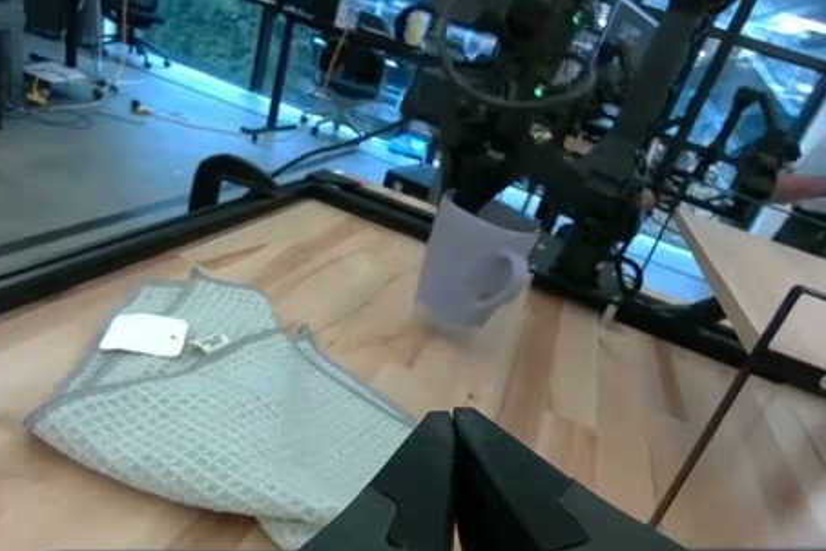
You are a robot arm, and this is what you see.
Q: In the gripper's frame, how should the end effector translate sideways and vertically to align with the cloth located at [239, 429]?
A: Left: 93 mm, then down: 100 mm.
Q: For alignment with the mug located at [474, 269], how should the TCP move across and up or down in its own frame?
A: Right: 57 mm, then down: 64 mm.
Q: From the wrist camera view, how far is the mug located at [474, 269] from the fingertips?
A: 399 mm.
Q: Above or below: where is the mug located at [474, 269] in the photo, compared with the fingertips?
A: Above.
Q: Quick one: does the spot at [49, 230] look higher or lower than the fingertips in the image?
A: Higher.
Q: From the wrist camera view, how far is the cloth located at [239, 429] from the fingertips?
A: 227 mm.
